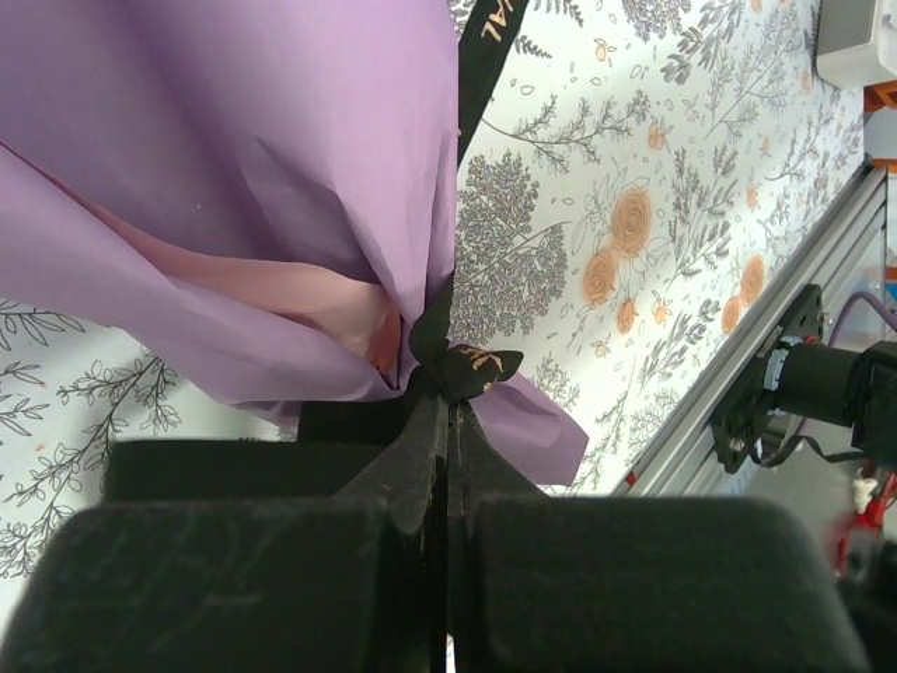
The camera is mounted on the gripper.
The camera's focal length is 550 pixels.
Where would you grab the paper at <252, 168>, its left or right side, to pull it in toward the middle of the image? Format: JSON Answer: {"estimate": "right"}
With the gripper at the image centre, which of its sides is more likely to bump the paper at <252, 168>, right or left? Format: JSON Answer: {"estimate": "left"}
